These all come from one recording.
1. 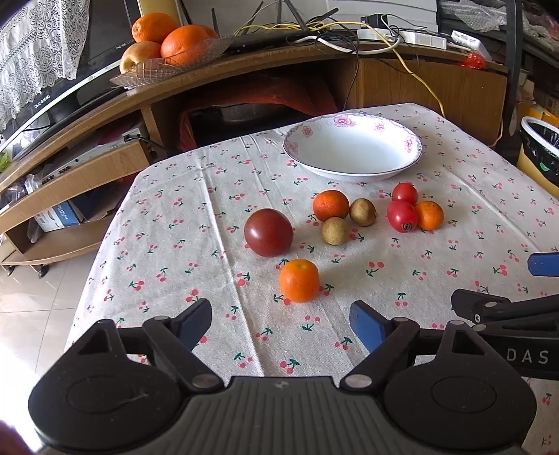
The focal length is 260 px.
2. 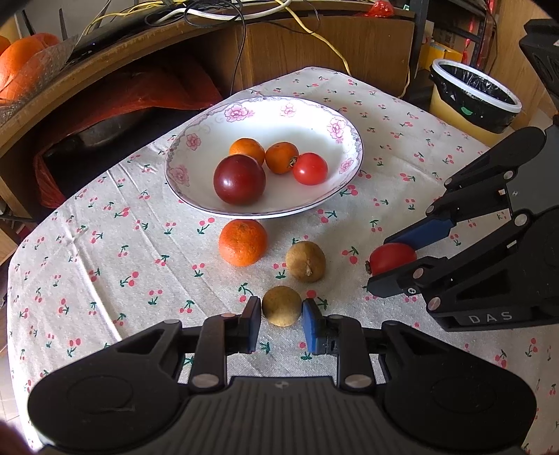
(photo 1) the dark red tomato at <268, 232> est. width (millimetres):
40
